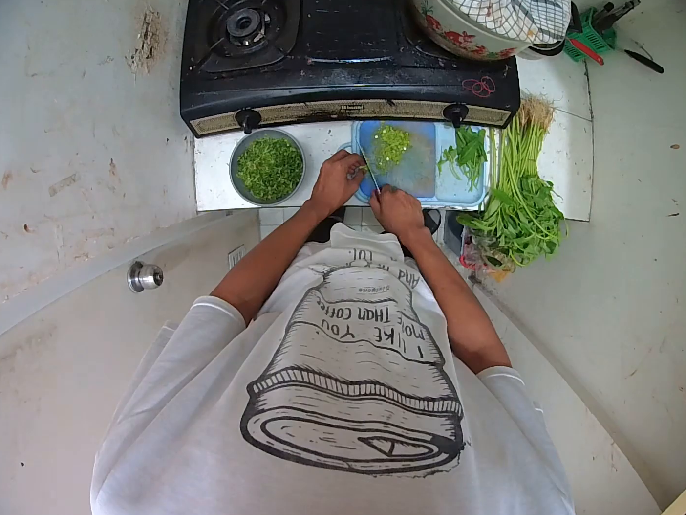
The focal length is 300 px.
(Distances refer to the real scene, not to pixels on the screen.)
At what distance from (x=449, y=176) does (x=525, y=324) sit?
706mm

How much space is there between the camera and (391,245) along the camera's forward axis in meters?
0.495

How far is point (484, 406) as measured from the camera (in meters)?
0.264

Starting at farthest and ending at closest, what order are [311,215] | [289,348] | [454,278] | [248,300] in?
[311,215], [454,278], [248,300], [289,348]

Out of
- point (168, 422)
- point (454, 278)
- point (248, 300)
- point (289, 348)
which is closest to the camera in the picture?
point (168, 422)

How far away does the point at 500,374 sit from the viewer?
32.3cm

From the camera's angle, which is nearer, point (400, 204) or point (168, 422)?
point (168, 422)

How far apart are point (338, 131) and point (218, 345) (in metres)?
0.521

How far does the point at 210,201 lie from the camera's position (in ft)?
2.198

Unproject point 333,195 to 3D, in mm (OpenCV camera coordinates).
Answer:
(-17, -114, 546)

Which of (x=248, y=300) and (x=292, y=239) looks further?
(x=292, y=239)

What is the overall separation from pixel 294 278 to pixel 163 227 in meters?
0.343

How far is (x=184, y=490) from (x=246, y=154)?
0.602 metres

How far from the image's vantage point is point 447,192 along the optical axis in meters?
0.650

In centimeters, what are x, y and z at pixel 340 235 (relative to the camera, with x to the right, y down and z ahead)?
(-0.4, -3.5, 48.1)

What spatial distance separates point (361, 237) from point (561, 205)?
1.952 feet

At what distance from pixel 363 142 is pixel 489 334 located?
1.488 ft

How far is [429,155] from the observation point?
0.614 meters

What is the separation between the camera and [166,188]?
1.750 ft

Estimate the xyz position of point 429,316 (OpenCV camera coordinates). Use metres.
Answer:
(0.120, 0.080, 0.398)

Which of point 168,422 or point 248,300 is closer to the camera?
point 168,422

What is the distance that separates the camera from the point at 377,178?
2.048ft

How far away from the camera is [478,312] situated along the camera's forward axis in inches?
16.04
